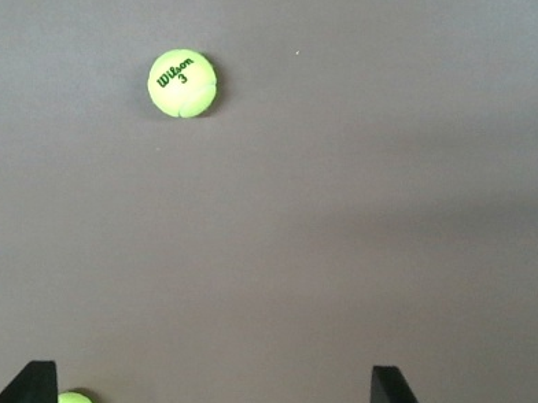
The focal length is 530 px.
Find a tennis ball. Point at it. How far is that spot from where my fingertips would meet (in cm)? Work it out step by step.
Where the fingertips would meet: pixel (215, 395), depth ≈ 16.4 cm
Tennis ball: pixel (181, 82), depth ≈ 51.1 cm
Forward = object depth - fingertip depth = 51.1 - 16.4 = 34.7 cm
Right of the fingertips ≈ -5.4 cm
Down from the fingertips ≈ -17.0 cm
Distance = √(forward² + right² + down²) = √(34.7² + (-5.4)² + (-17.0)²) = 39.0 cm
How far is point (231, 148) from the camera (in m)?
0.585
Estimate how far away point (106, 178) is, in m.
0.598
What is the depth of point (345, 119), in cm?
57.2
